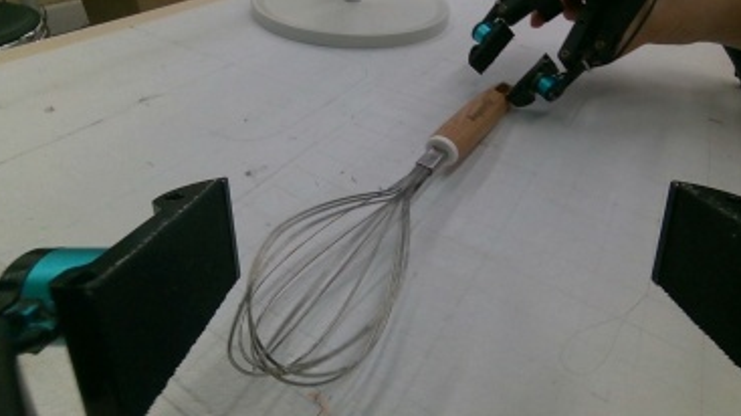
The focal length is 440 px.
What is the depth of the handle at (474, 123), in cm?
27.4
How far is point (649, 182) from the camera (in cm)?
27.1
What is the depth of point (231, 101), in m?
0.307
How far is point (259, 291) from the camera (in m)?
0.187
